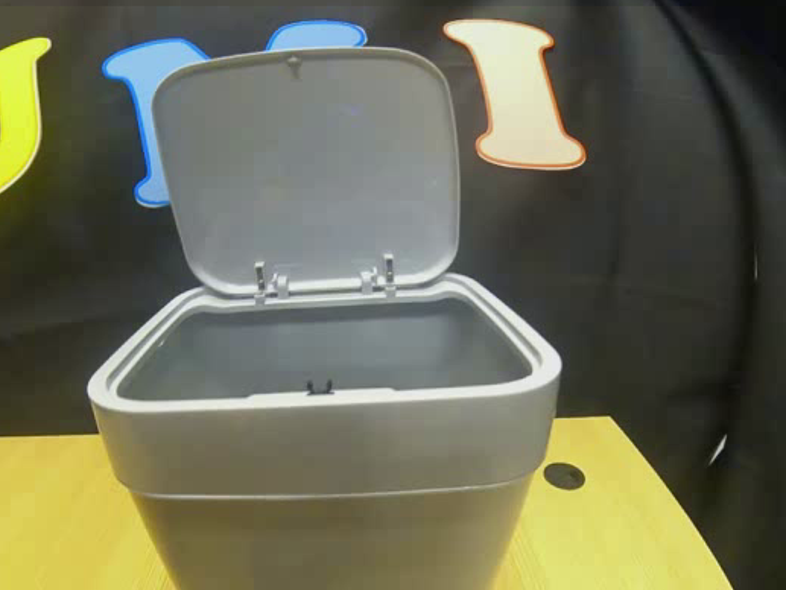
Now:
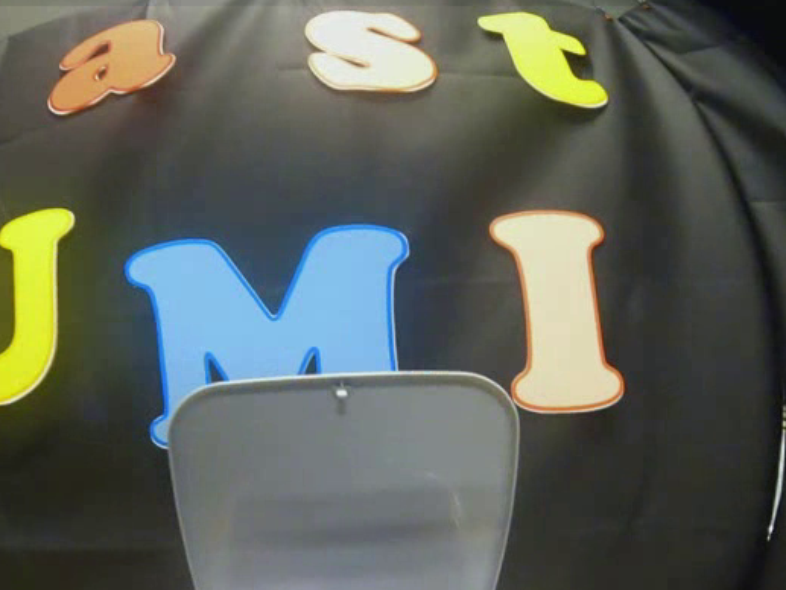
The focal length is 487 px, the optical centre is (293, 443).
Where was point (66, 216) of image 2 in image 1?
[42, 42]
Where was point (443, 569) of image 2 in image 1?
[409, 223]
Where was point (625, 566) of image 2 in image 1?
[603, 327]
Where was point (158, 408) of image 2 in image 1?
[141, 170]
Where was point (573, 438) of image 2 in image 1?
[540, 191]
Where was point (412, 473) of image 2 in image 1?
[366, 135]
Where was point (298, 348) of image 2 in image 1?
hidden
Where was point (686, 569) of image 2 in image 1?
[666, 343]
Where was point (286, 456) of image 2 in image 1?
[257, 125]
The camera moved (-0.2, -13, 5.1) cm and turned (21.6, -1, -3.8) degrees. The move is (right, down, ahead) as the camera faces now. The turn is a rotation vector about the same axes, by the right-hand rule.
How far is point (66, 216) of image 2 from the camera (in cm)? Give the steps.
In image 1: (42, 42)
Lens distortion: too large to triangulate
Depth by eye ~ 51.1 cm
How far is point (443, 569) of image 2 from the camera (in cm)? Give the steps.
In image 1: (409, 223)
Lens distortion: too large to triangulate
Depth by eye ~ 27.6 cm
